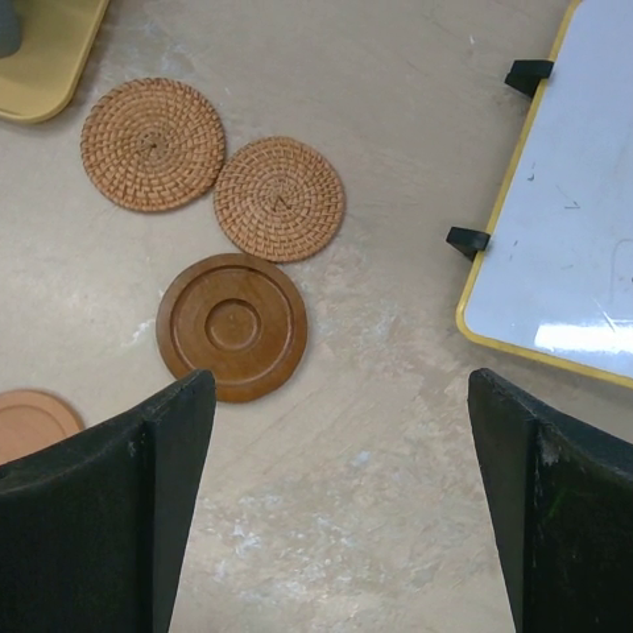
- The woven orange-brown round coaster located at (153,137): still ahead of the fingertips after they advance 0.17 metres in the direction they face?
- Yes
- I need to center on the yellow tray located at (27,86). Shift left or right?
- Left
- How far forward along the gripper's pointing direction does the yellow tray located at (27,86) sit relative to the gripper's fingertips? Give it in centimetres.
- 30.6 centimetres
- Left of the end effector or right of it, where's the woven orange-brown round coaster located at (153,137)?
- Left
